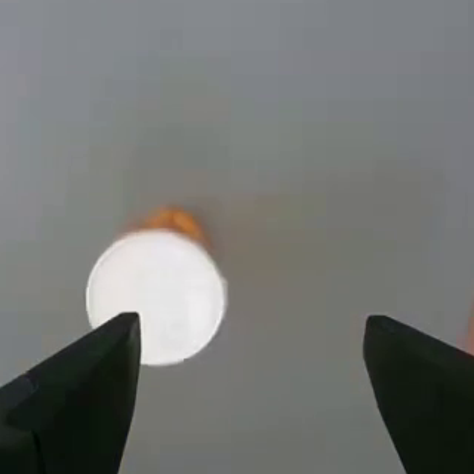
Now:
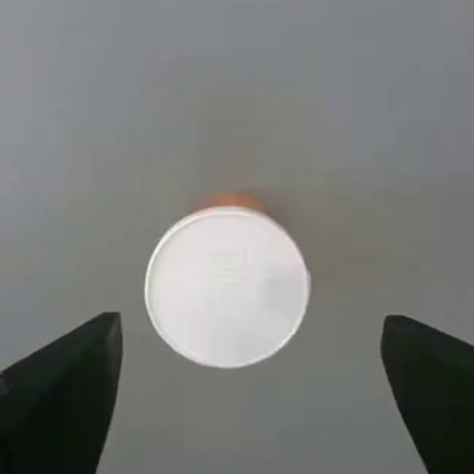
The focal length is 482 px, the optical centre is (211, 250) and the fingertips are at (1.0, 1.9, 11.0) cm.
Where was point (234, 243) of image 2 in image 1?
[158, 261]
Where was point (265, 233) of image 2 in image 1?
[184, 251]
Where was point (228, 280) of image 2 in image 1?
[156, 292]
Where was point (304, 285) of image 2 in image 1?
[221, 291]
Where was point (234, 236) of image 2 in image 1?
[157, 255]
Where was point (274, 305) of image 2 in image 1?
[197, 310]
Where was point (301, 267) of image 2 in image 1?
[216, 277]
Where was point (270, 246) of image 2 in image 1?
[188, 262]
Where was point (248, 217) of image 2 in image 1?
[169, 238]
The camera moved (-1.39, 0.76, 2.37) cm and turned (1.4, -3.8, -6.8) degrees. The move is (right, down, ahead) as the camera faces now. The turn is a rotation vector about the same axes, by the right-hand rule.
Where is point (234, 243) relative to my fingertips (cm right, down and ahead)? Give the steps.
Match in image 1: (158, 261)
Lens distortion: small
Corrected for the turn = (158, 261) rotated by (-1.4, 3.8, 6.8) degrees = (188, 268)
Disparity in x = 188 − 234 = -46 px
Pixels from centre = 188 − 211 = -23 px
Depth = (focal length × move right − pixels from centre × move ahead) ÷ disparity = (482 × (-1.39) − (-23) × 2.37) ÷ (-46) = (-669.98 − (-54.51)) ÷ (-46) = -615.47 ÷ (-46) = 13.4 cm
Right of the camera = (x − centre x) × depth ÷ focal length = (234 − 211) × 13.4 ÷ 482 = 0.6 cm
Down from the camera = (y − centre y) × depth ÷ focal length = (243 − 250) × 13.4 ÷ 482 = -0.2 cm
Offset = (right, down, depth) − fingertips = (0.6, -0.2, 13.4) − (1.0, 1.9, 11.0) = (-0.4, -2.1, 2.4) cm
Is that point where the fingertips would close? no
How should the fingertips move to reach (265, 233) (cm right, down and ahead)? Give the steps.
Match in image 1: (184, 251)
Lens distortion: small
Corrected for the turn = (184, 251) rotated by (-1.4, 3.8, 6.8) degrees = (215, 261)
Disparity in x = 215 − 265 = -50 px
Pixels from centre = 215 − 211 = 4 px
Depth = (focal length × move right − pixels from centre × move ahead) ÷ disparity = (482 × (-1.39) − 4 × 2.37) ÷ (-50) = (-669.98 − 9.48) ÷ (-50) = -679.46 ÷ (-50) = 13.6 cm
Right of the camera = (x − centre x) × depth ÷ focal length = (265 − 211) × 13.6 ÷ 482 = 1.5 cm
Down from the camera = (y − centre y) × depth ÷ focal length = (233 − 250) × 13.6 ÷ 482 = -0.5 cm
Offset = (right, down, depth) − fingertips = (1.5, -0.5, 13.6) − (1.0, 1.9, 11.0) = (0.5, -2.4, 2.6) cm
Is that point where the fingertips would close? no
